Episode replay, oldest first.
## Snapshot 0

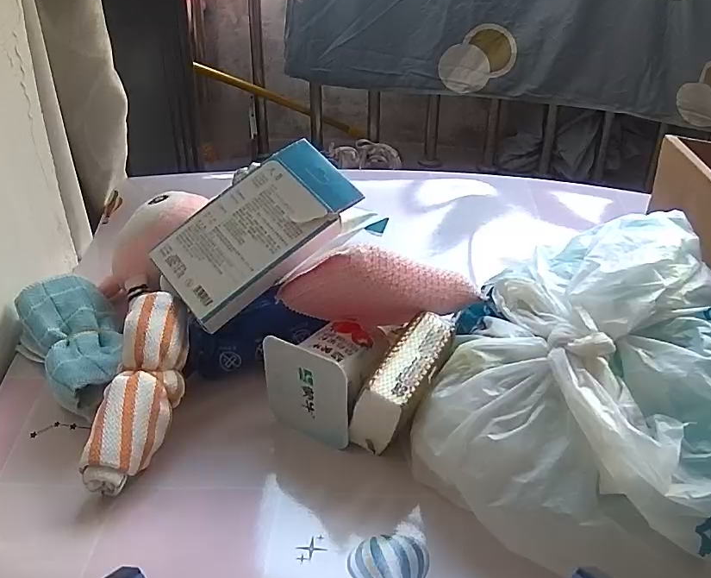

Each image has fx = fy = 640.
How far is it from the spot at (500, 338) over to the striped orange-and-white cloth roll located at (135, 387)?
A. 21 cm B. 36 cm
A.
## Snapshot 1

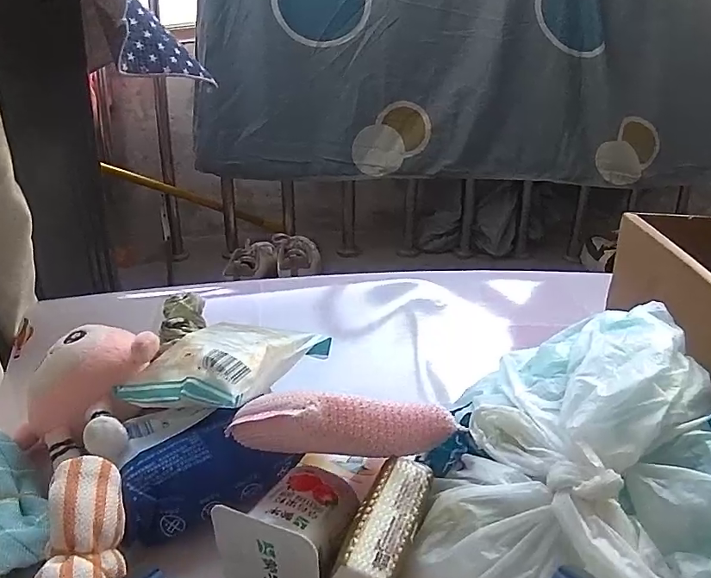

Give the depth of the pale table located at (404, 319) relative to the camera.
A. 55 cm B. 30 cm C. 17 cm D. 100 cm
A.
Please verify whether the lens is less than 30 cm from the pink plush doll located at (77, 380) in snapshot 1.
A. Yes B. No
B.
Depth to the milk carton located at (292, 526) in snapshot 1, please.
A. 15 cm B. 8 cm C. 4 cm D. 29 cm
D.
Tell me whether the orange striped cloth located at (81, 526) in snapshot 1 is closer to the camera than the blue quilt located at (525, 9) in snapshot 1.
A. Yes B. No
A.
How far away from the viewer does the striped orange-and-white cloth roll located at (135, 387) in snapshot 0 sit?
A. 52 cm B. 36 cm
B.
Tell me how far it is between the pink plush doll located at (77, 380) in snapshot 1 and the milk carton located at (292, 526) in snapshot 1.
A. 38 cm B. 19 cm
B.
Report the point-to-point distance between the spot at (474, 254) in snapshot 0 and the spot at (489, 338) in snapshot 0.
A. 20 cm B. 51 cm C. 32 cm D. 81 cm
A.
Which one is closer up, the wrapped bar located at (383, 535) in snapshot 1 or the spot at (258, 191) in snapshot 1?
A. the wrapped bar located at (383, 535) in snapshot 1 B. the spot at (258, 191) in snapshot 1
A.
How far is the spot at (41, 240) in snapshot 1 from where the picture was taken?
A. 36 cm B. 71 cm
B.
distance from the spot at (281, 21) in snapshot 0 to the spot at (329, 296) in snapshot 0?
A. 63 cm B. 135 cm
B.
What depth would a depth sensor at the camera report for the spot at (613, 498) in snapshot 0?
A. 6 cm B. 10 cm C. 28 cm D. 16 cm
C.
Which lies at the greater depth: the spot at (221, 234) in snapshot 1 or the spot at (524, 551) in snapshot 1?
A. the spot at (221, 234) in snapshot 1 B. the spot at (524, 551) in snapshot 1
A.
